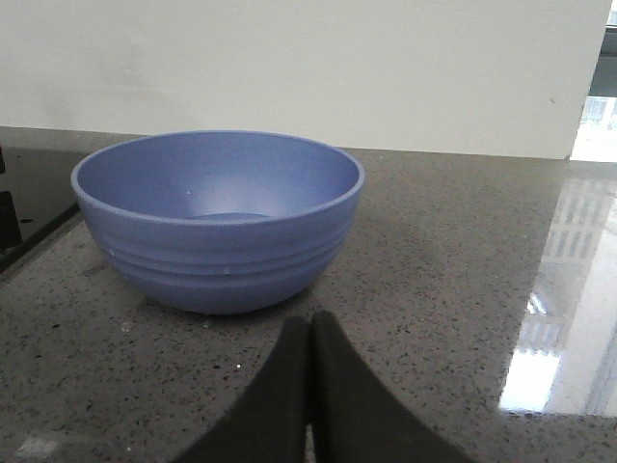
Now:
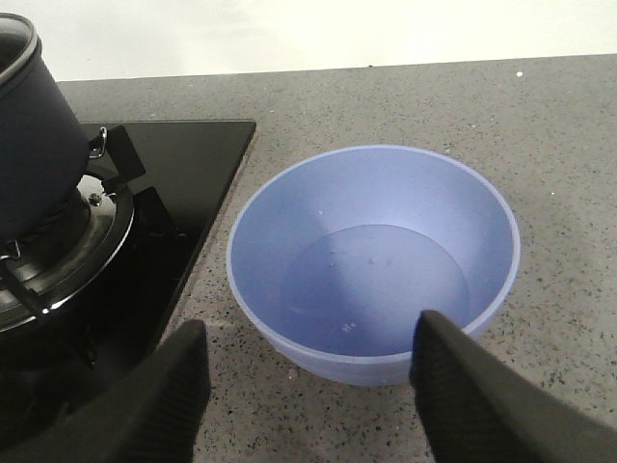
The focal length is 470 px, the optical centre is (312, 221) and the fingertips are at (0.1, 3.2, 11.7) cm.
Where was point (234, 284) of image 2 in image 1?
[82, 191]
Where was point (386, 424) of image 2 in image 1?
[225, 363]
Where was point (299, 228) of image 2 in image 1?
[163, 201]
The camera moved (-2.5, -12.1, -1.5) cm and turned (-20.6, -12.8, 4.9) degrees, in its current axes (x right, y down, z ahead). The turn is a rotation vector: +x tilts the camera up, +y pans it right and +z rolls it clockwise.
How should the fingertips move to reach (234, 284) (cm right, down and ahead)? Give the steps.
Match in image 1: (82, 191)
Lens distortion: small
Without the rotation = (82, 191) rotated by (20.6, 12.8, -4.9) degrees = (180, 35)
Shift in y = 35 - 284 = -249 px
Pixels from centre = 35 - 221 = -186 px
Depth = (focal length · move down - pixels from centre · move ahead) / shift = (470 · (-12.1) - (-186) · (-1.5)) / (-249) = (-5687 - 279) / (-249) = -5966 / (-249) = 24.0 cm
Right of the camera = (x - centre x) · depth / focal length = (234 - 312) · 24.0 / 470 = -4.0 cm
Down from the camera = (y - centre y) · depth / focal length = (284 - 221) · 24.0 / 470 = 3.2 cm
From the fingertips = (right, down, depth) - fingertips = (-4.0, 3.2, 24.0) - (0.1, 3.2, 11.7) = (-4.1, 0.0, 12.3) cm
Would the fingertips close on that exact spot? no
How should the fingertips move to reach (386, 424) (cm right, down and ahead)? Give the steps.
Match in image 1: (225, 363)
Lens distortion: small
Without the rotation = (225, 363) rotated by (20.6, 12.8, -4.9) degrees = (338, 191)
Shift in y = 191 - 424 = -233 px
Pixels from centre = 191 - 221 = -30 px
Depth = (focal length · move down - pixels from centre · move ahead) / shift = (470 · (-12.1) - (-30) · (-1.5)) / (-233) = (-5687 - 45) / (-233) = -5732 / (-233) = 24.6 cm
Right of the camera = (x - centre x) · depth / focal length = (386 - 312) · 24.6 / 470 = 3.9 cm
Down from the camera = (y - centre y) · depth / focal length = (424 - 221) · 24.6 / 470 = 10.6 cm
From the fingertips = (right, down, depth) - fingertips = (3.9, 10.6, 24.6) - (0.1, 3.2, 11.7) = (3.8, 7.4, 12.9) cm
Would the fingertips close on that exact spot? no
